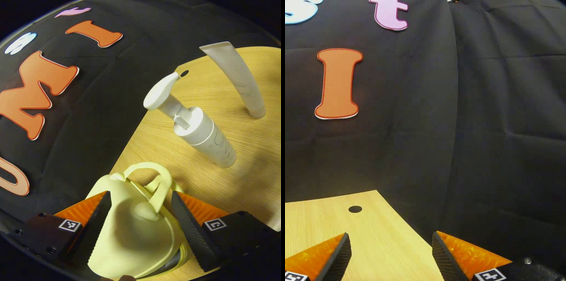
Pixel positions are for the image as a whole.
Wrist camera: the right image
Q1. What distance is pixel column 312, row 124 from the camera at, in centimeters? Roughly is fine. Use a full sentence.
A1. The range from the camera to pixel column 312, row 124 is 53 cm.

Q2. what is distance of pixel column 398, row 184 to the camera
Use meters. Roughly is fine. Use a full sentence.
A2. The distance between the lens and pixel column 398, row 184 is 0.79 m.

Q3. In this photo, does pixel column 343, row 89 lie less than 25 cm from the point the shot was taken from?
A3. No

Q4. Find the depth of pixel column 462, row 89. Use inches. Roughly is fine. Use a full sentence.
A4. Pixel column 462, row 89 appears at a camera distance of 28 in.

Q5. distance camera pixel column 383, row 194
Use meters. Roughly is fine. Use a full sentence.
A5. Along the camera's viewing axis, pixel column 383, row 194 is 0.80 m out.

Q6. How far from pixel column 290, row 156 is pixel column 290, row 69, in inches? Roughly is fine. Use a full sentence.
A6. Pixel column 290, row 69 and pixel column 290, row 156 sit about 15 in from each other.

